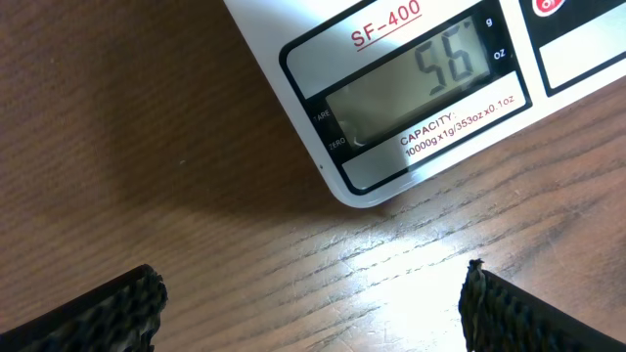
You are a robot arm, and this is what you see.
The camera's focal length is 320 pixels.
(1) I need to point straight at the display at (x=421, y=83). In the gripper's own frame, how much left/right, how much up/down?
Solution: Shift 3.6 cm right and 5.4 cm up.
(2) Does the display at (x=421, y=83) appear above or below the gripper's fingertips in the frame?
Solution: The display at (x=421, y=83) appears above the gripper's fingertips in the frame.
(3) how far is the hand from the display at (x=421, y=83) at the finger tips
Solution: Something like 7.4 cm.
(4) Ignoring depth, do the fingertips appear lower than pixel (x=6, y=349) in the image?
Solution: No.
